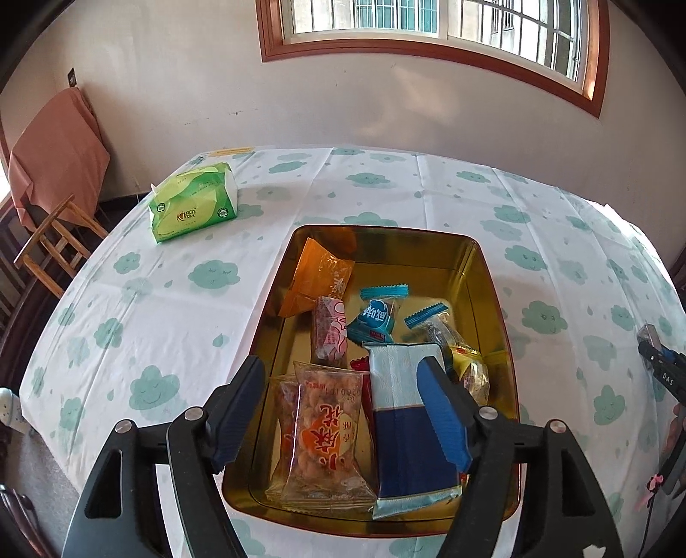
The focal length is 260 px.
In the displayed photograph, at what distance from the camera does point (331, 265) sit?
0.735ft

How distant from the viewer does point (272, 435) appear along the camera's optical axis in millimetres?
170

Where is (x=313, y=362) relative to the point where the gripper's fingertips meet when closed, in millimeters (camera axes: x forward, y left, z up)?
(52, 20, -15)

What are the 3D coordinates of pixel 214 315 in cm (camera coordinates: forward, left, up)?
(24.2, 12.6, -2.3)

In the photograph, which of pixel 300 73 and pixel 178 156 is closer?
pixel 300 73

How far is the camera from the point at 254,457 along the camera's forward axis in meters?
0.16

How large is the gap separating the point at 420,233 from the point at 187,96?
4.944ft

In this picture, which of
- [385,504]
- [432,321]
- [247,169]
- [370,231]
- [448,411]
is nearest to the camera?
[448,411]

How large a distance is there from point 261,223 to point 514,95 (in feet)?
3.73

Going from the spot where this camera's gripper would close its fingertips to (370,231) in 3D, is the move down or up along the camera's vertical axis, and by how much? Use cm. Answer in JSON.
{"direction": "up", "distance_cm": 9.0}

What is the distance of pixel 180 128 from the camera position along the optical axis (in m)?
1.09

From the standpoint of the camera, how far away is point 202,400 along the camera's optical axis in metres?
0.19

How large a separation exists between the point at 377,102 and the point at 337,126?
0.699ft

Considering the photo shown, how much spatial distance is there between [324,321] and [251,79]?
127.2cm

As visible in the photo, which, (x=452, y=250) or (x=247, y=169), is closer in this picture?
(x=452, y=250)

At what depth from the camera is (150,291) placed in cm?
26.5

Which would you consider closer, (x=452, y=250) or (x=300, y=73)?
(x=452, y=250)

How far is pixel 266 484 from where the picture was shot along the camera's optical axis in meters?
0.14

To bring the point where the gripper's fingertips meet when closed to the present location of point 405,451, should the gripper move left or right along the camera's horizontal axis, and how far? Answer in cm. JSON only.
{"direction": "right", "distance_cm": 3.9}

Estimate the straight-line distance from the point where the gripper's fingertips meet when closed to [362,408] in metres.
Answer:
0.06

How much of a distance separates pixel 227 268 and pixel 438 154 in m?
1.07

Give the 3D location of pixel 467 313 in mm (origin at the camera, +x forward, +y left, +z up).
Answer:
(231, -121, -20)

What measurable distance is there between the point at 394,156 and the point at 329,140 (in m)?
0.76

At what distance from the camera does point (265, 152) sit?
1.647 feet

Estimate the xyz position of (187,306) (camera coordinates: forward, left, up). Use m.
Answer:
(0.250, 0.166, -0.015)

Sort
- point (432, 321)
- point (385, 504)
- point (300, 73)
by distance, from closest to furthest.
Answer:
point (385, 504)
point (432, 321)
point (300, 73)

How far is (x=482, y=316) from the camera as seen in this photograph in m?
0.20
